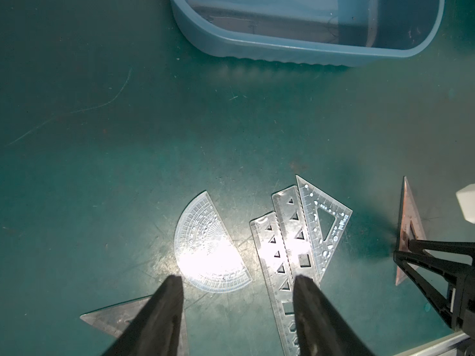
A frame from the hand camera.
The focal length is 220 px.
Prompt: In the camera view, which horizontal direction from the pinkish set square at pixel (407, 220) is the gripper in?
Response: left

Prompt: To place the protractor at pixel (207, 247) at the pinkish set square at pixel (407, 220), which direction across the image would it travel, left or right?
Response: right

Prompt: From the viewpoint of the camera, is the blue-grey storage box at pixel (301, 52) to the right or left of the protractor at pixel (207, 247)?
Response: right

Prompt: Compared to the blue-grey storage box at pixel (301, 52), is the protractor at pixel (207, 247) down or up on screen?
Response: down

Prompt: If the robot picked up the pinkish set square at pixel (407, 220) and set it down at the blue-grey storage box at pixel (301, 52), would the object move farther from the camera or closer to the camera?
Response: closer

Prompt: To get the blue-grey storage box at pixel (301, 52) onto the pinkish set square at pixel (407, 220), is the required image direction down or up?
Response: down

